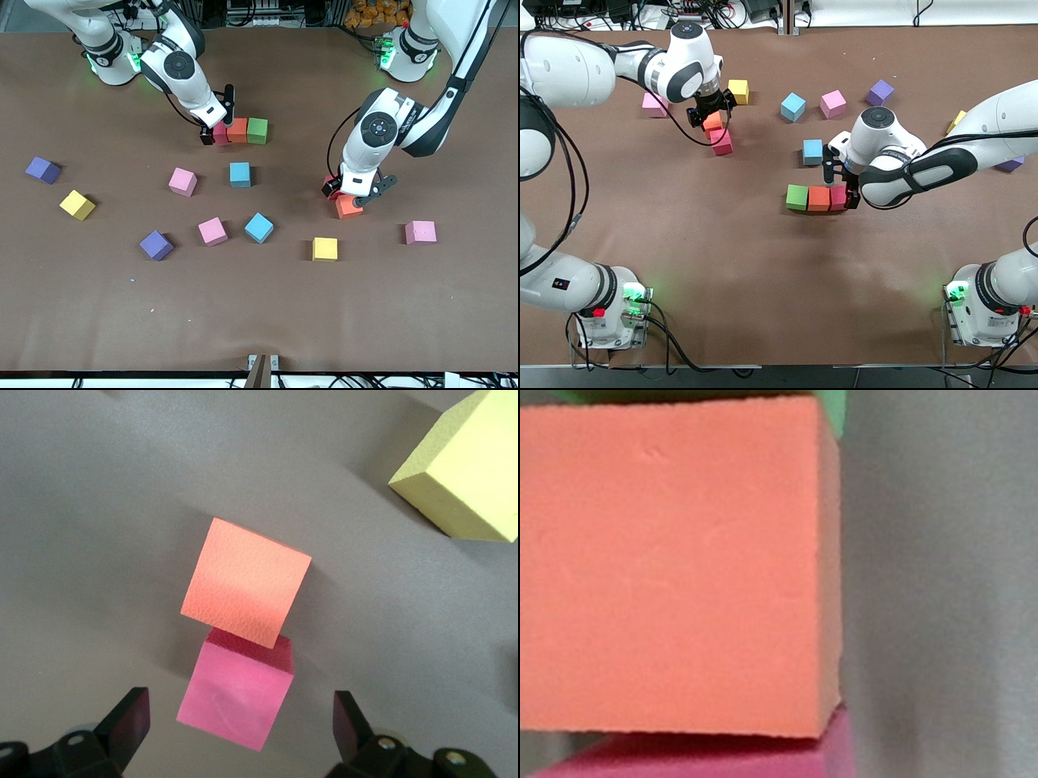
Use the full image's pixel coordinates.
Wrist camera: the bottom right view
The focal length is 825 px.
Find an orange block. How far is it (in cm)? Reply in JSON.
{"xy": [669, 564], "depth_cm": 15.0}
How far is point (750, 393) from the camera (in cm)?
15.2
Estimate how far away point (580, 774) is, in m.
0.154
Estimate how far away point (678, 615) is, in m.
0.151
